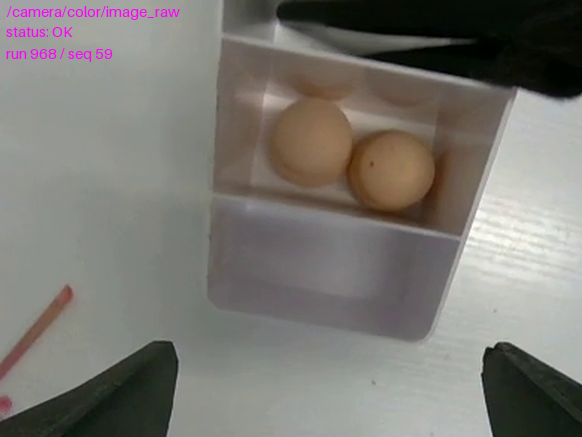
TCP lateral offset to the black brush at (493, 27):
right: 49 mm
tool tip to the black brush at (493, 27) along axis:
84 mm
